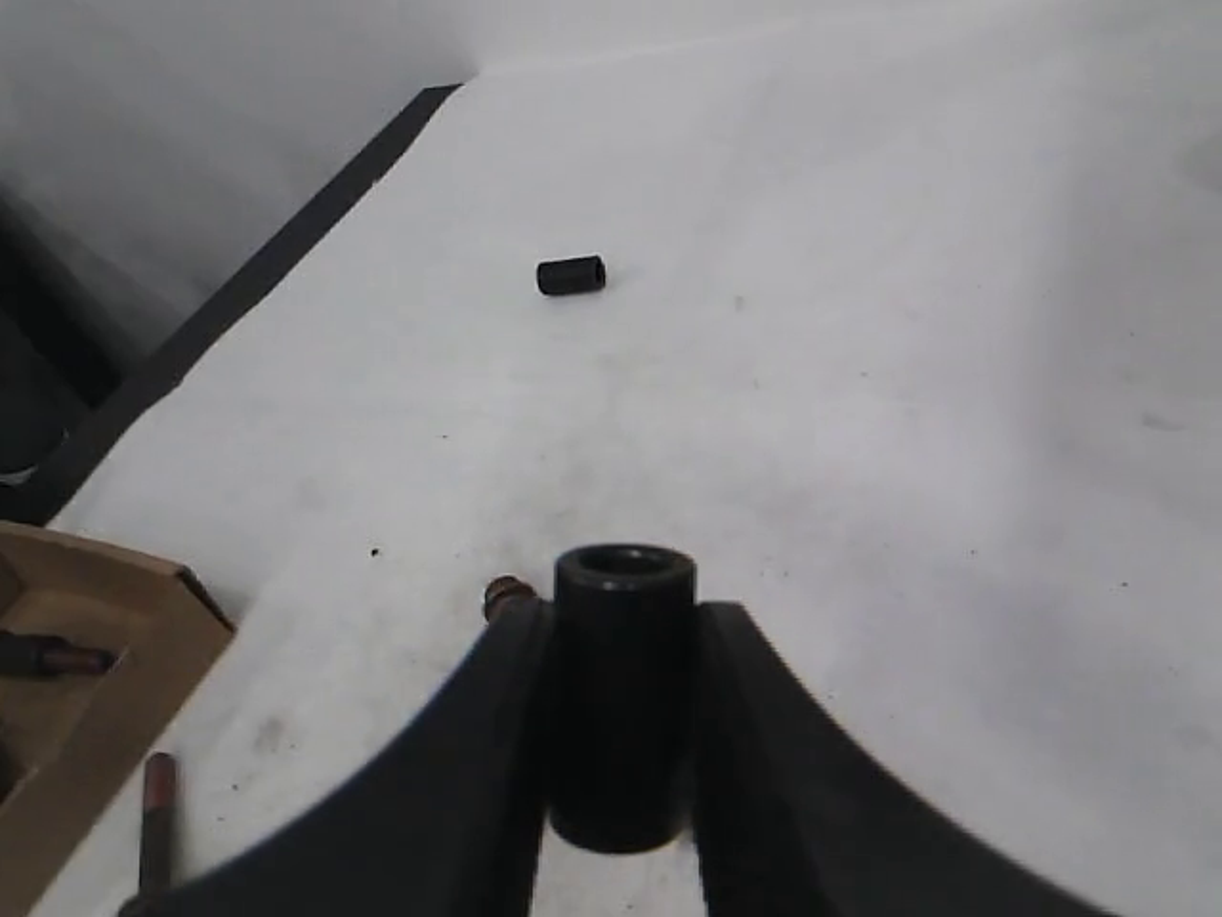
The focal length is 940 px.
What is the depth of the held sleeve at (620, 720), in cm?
11.0
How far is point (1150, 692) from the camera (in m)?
0.257
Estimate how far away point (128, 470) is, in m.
0.514
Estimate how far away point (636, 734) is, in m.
0.107
